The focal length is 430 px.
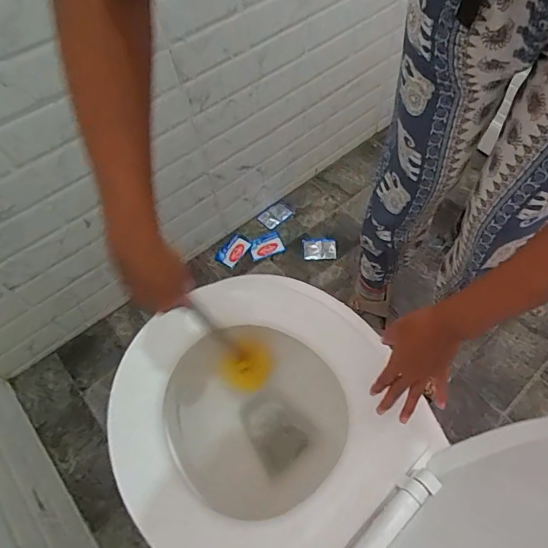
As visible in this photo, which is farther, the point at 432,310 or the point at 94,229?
the point at 94,229

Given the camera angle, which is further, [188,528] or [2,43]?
[2,43]

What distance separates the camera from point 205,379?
2.423 feet

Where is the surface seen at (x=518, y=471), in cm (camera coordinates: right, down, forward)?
(22.9, 18.5, 38.4)

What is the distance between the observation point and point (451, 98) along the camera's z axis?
488 mm

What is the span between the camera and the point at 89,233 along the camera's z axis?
0.870m

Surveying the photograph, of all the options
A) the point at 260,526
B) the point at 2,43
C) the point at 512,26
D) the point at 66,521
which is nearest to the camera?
the point at 512,26

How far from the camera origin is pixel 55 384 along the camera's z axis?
1001mm

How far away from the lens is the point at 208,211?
3.443 feet

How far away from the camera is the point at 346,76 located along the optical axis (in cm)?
104.7

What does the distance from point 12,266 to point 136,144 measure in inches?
22.80

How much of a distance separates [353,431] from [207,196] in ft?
2.158

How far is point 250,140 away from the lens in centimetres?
98.2

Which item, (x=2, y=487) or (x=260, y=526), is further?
(x=2, y=487)

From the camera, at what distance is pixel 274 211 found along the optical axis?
120.1 centimetres

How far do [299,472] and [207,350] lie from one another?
28.3 centimetres

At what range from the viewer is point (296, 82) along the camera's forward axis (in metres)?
0.955

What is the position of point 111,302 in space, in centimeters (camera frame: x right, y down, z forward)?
(-37.2, 6.5, 105.1)

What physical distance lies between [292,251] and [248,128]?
1.142ft

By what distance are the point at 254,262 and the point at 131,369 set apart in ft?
1.876

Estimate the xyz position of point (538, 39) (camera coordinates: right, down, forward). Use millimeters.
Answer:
(266, -236, 399)

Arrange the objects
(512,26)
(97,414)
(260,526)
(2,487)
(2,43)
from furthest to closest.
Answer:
(97,414), (2,487), (2,43), (260,526), (512,26)

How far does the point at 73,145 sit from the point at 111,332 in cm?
48.8
